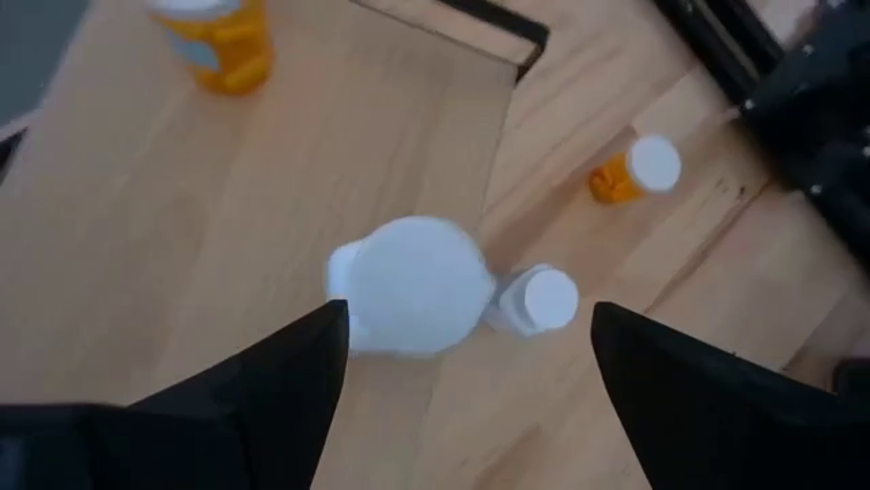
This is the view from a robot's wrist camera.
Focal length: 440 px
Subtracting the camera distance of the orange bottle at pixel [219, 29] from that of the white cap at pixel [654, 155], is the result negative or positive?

positive

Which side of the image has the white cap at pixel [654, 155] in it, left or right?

right

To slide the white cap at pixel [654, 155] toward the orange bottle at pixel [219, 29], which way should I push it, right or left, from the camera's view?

left

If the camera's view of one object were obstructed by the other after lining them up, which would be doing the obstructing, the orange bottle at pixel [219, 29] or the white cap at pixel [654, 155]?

the orange bottle

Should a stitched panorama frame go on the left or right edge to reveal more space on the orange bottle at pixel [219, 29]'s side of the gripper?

left

